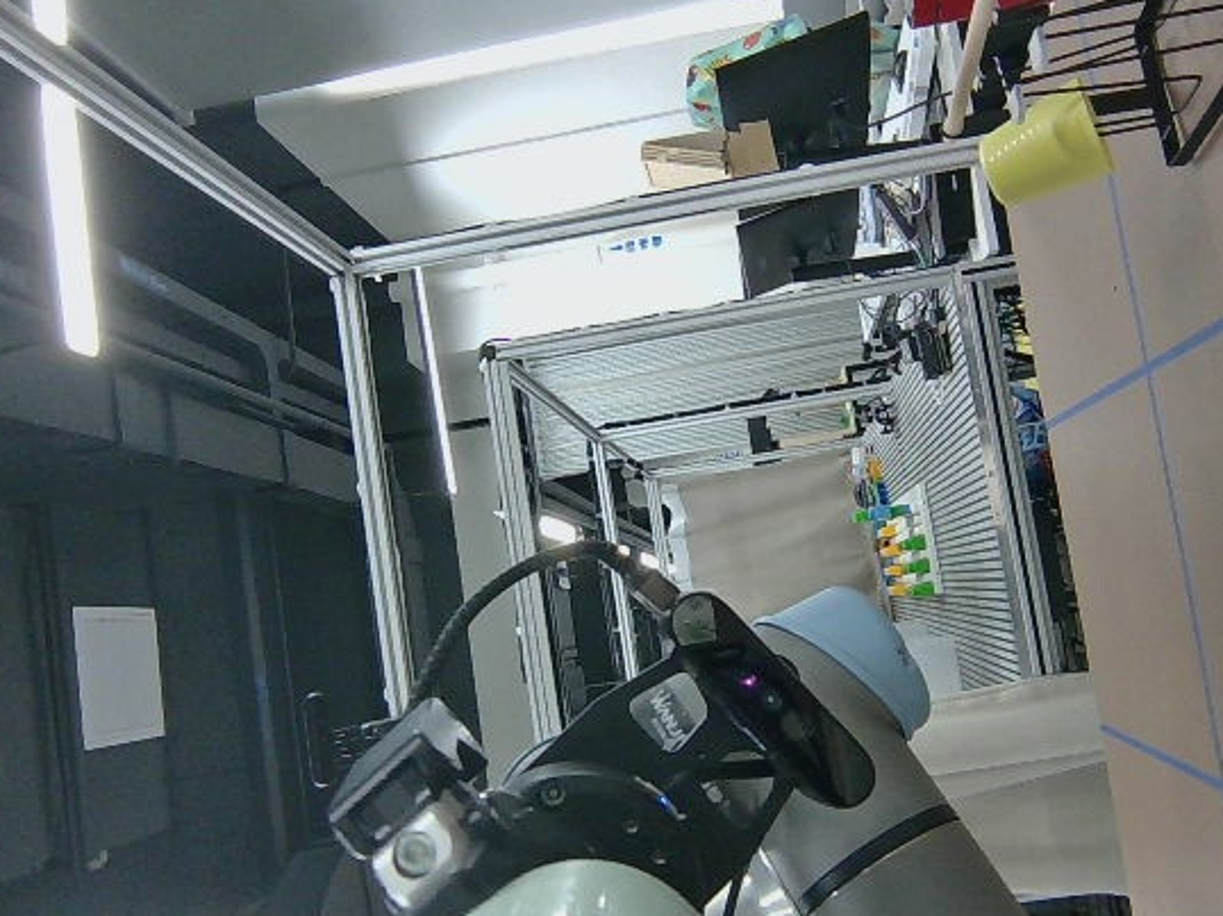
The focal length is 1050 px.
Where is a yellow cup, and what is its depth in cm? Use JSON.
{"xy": [1035, 157], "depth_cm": 78.3}
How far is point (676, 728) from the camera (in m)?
0.371
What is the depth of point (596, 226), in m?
1.479
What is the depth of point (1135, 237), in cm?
97.8
